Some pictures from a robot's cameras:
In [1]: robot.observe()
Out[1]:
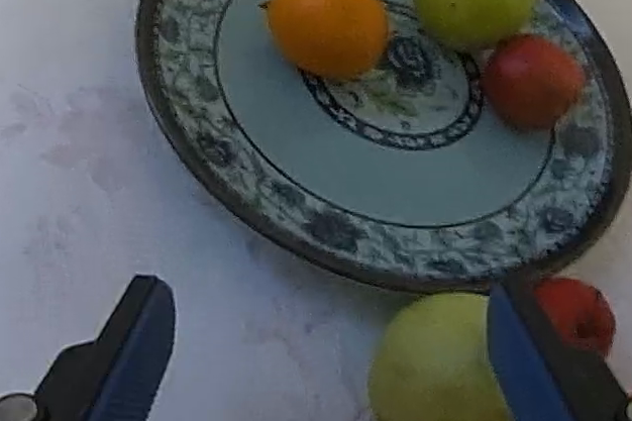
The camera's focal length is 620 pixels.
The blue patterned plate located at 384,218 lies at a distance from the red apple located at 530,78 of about 3 in.
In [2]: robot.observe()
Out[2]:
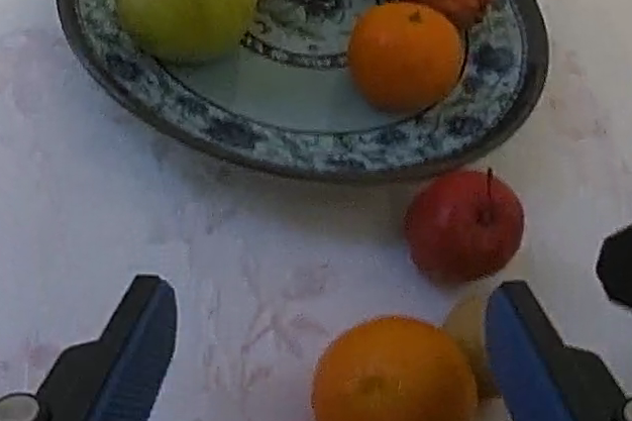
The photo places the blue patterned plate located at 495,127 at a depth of 7 in.
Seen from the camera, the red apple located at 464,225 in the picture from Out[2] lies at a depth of 6 in.
